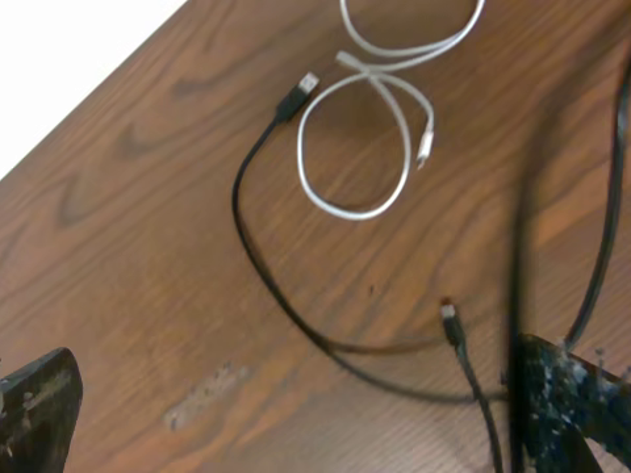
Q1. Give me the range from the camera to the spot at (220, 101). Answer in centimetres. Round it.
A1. 36

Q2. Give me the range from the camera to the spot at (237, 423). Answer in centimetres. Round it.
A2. 31

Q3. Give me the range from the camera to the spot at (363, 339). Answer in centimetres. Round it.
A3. 30

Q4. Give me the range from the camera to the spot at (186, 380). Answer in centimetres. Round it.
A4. 33

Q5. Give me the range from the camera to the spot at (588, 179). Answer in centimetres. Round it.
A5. 28

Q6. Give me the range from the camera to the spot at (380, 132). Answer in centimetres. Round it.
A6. 32

